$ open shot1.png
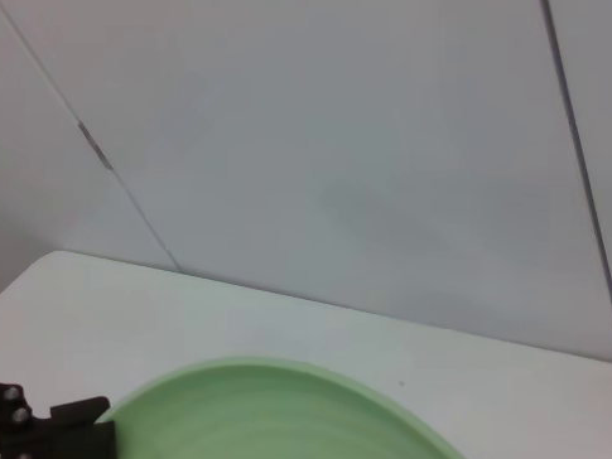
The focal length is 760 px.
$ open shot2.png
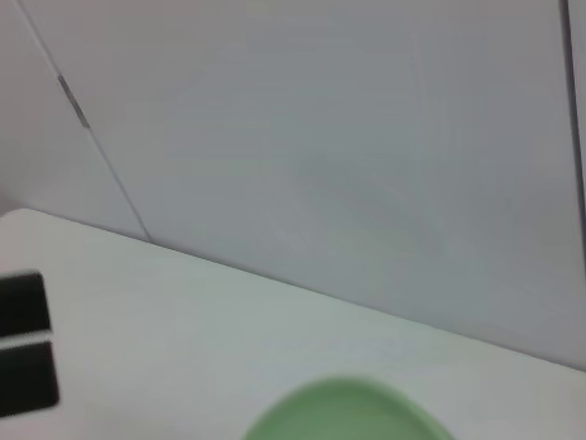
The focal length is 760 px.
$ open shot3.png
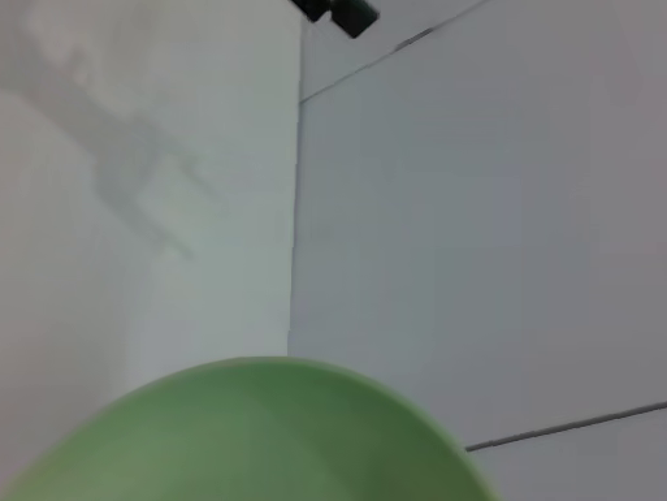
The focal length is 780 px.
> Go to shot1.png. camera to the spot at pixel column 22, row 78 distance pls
Maybe 23.5 in.
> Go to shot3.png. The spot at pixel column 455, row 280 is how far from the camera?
That's 22.3 in.
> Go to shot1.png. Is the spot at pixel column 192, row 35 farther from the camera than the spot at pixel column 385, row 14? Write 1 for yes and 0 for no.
1
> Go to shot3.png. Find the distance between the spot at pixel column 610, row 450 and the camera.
Somewhere near 17.5 in.
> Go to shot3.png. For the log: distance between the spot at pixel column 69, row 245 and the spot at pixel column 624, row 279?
I'd say 13.5 in.
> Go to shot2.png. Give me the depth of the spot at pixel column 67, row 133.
Somewhere near 25.1 in.
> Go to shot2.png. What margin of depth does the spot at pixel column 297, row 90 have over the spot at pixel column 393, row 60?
By about 2.3 in.
